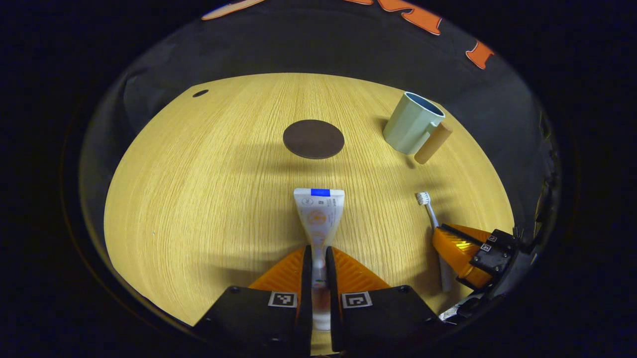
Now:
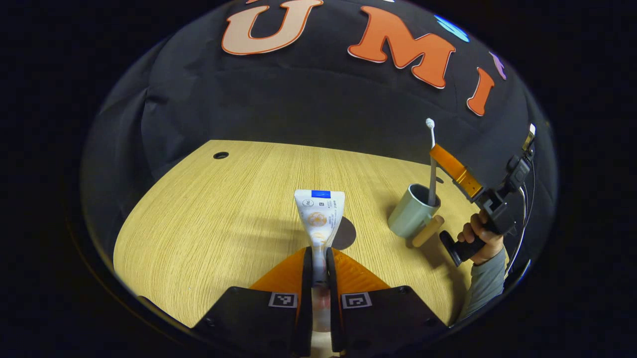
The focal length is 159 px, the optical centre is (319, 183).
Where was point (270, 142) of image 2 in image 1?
[251, 71]
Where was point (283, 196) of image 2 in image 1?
[262, 119]
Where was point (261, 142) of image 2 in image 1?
[240, 72]
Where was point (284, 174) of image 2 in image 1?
[266, 96]
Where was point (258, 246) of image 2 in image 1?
[223, 192]
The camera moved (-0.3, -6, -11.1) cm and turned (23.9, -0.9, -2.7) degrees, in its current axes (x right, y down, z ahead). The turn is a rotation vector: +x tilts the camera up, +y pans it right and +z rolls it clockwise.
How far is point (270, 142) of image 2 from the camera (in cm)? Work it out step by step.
Match in image 1: (251, 71)
Lens distortion: too large to triangulate
Estimated depth ≈ 63.8 cm
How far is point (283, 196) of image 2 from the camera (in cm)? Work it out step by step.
Match in image 1: (262, 119)
Lens distortion: too large to triangulate
Estimated depth ≈ 40.0 cm
